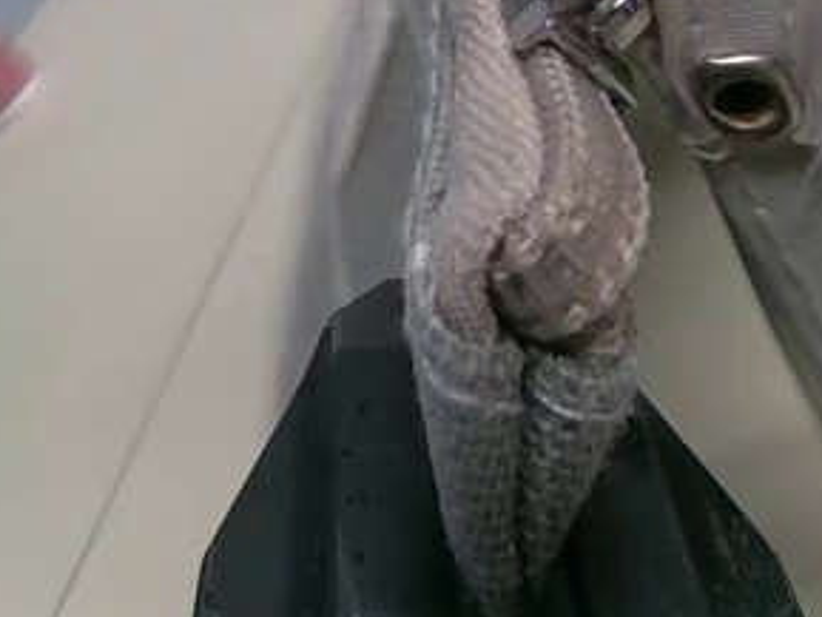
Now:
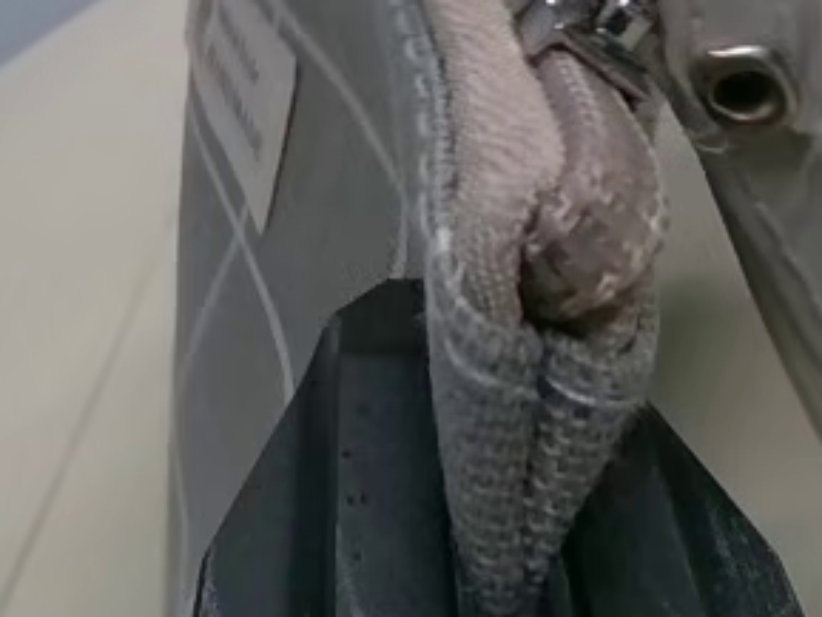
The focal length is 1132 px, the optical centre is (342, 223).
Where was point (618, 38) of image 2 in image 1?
on the gripper
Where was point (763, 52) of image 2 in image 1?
on the gripper
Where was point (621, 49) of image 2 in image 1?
on the gripper
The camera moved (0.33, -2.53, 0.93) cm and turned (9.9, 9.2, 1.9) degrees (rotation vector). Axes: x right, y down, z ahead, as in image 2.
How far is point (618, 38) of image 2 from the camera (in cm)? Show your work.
In image 1: it moves with the camera, so can't triangulate
Estimated depth ~ 7.7 cm
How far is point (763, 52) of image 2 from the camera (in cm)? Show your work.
In image 1: it moves with the camera, so can't triangulate
Estimated depth ~ 7.6 cm
